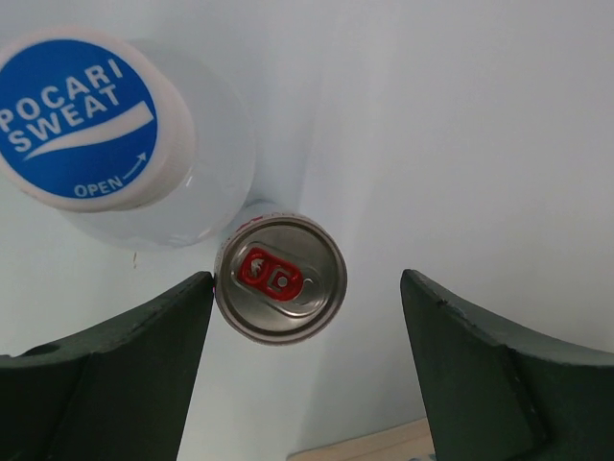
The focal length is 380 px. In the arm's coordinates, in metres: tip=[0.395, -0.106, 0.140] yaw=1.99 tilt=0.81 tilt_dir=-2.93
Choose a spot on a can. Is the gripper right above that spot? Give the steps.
Can: pixel (280, 266)
Where the gripper would land: (305, 278)
Gap right in the picture ≈ -0.011 m
Gap up in the picture ≈ 0.006 m
Picture right, in the arm's axes = (cos(yaw), sin(yaw)) = (cos(1.99), sin(1.99)) = (-0.407, 0.913)
Picture up, in the arm's axes = (-sin(yaw), cos(yaw)) = (-0.913, -0.407)
Move = gap right * picture right + gap up * picture up = -0.011 * (-0.407, 0.913) + 0.006 * (-0.913, -0.407) = (-0.001, -0.012) m
New position = tip + move = (0.395, -0.106) + (-0.001, -0.012) = (0.394, -0.118) m
Distance to move = sqrt((-0.001)^2 + (-0.012)^2) = 0.012 m
Lined up (within 0.02 m)? 0.012 < 0.02, so yes
